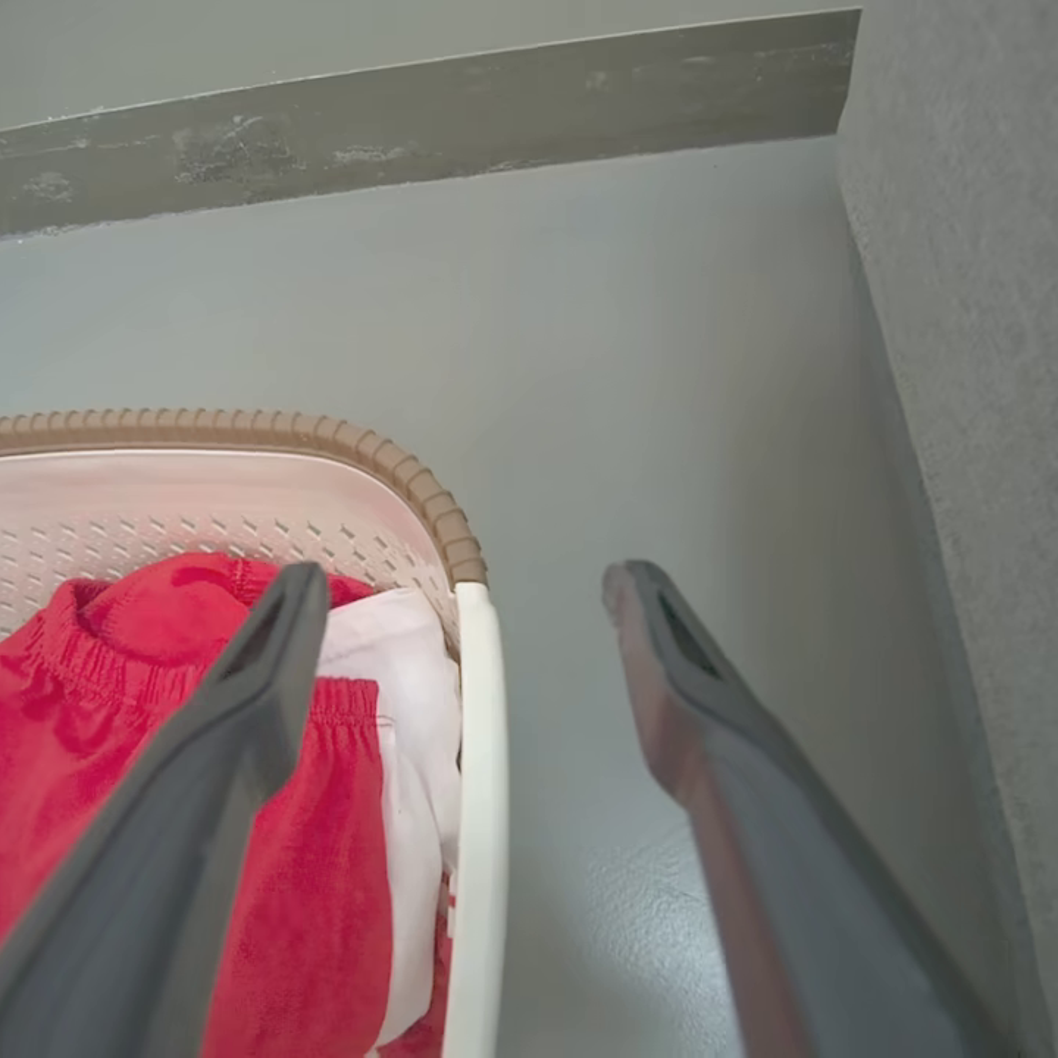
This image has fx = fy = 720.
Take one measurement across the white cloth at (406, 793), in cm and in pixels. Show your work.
Actual size ≈ 10.7 cm
Edge pixels: (375, 596), (433, 954)
Size in the image = sqrt((433 - 375)^2 + (954 - 596)^2) = 363 px
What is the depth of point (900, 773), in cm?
25.7
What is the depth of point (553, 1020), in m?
0.244
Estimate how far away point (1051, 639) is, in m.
0.146
